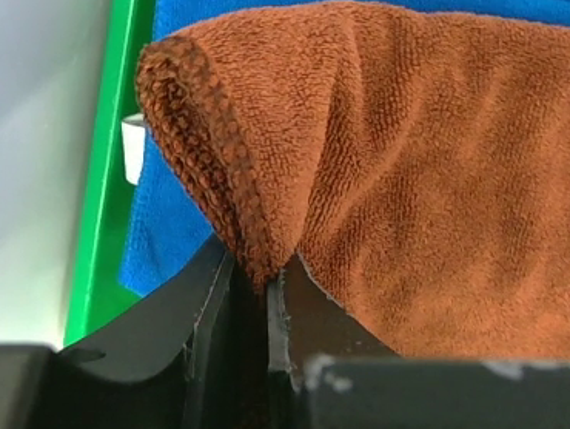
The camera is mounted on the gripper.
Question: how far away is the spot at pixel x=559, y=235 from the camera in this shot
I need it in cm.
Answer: 19.2

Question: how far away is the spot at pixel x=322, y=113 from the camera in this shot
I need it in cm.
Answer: 14.0

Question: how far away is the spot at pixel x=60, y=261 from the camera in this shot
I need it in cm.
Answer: 29.0

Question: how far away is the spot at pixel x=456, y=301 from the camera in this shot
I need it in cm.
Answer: 19.7

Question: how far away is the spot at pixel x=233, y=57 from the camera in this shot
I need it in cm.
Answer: 11.6

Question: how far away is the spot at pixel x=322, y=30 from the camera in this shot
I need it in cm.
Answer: 13.6

